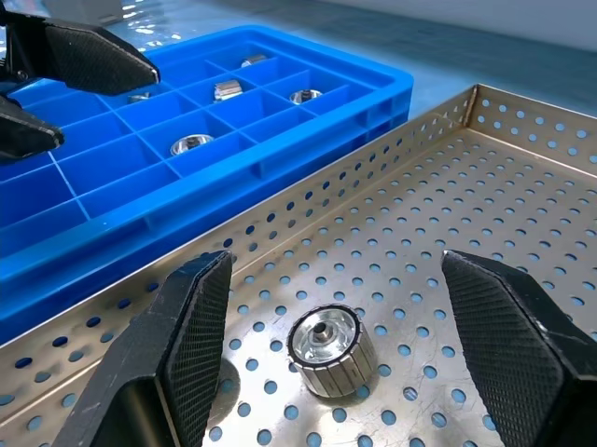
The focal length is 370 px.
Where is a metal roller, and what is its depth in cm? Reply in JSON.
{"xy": [330, 348], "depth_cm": 15.4}
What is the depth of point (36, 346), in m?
0.16
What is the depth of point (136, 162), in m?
0.29
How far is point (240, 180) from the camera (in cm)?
21.9
